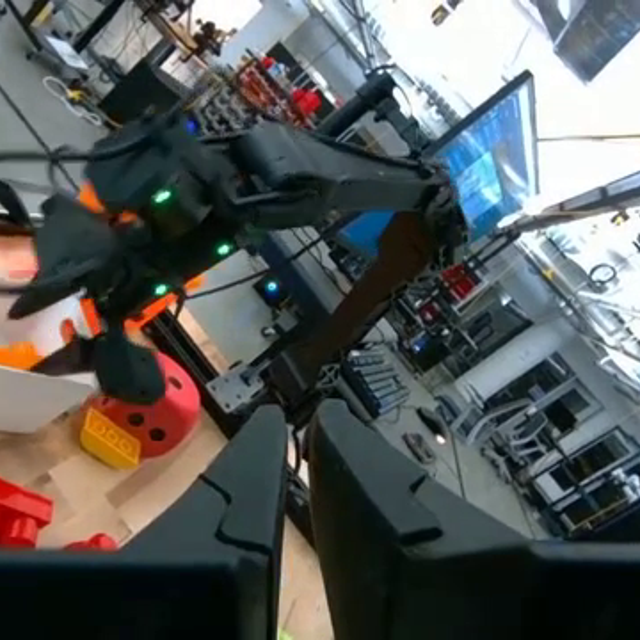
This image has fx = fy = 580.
- What lateral offset separates the red block @ (0,512) from the gripper's fingertips (centimeters)? Round it.
= left by 18
- In the wrist camera, up or down from the end effector centerline, how far is the red block @ (0,512) (centimeters)? Round it.
= down by 20
- How far ahead, along the approach direction, is the red block @ (0,512) from the gripper fingers (centimeters)? Round it. Just the number.
= 23
